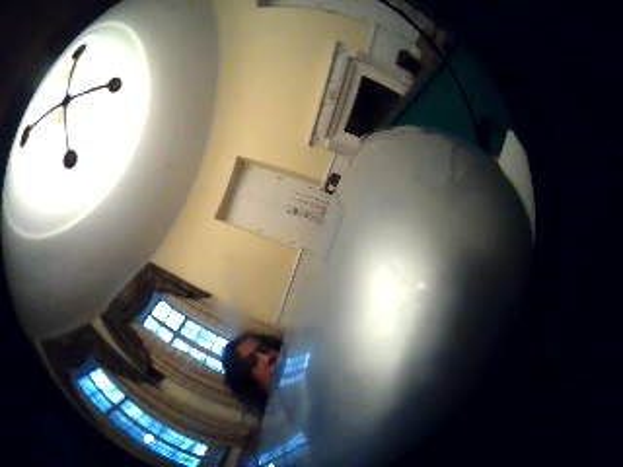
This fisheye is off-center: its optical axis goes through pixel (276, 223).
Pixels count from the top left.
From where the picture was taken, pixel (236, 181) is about 3.0 m away.
